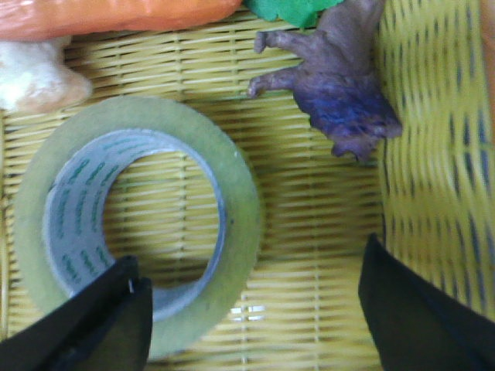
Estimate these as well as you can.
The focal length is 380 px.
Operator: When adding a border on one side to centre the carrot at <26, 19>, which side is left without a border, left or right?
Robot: right
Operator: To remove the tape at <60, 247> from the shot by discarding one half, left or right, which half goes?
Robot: left
